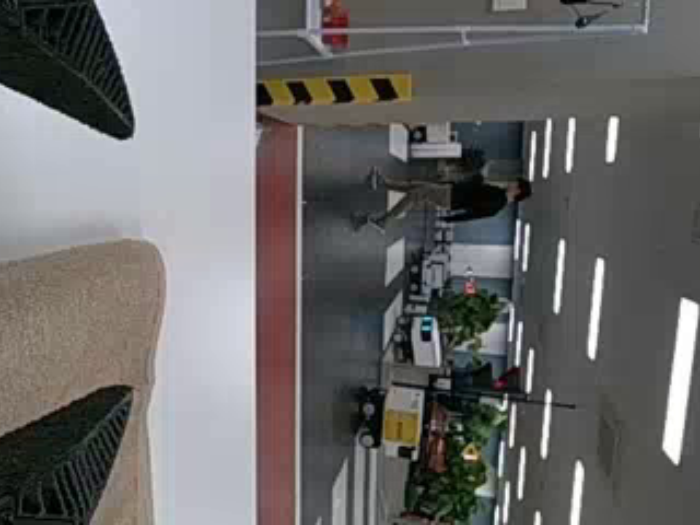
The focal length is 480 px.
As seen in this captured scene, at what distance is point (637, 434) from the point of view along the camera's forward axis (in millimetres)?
4437

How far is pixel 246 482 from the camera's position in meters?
0.561

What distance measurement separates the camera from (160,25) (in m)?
0.357

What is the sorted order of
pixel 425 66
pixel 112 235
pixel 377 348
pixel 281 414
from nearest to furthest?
pixel 112 235
pixel 425 66
pixel 281 414
pixel 377 348

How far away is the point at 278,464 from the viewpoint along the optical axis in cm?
310.0

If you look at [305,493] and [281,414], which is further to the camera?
[305,493]

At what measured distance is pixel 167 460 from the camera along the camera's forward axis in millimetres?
404

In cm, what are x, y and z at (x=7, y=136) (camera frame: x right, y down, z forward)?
(-18.4, -6.7, 24.1)

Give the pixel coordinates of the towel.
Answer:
(47, 327)

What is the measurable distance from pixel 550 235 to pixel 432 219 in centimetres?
265.0

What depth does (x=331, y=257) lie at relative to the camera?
4026 mm

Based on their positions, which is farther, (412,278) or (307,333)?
(412,278)

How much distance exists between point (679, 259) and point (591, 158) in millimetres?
3197

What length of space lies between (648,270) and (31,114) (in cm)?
509.5

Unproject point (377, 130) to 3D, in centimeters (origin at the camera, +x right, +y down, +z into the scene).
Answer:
(31.2, -155.8, 559.3)

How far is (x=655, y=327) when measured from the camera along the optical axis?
4.219m

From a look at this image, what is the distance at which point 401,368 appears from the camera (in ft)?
21.799

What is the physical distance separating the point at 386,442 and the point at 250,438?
16.476 feet
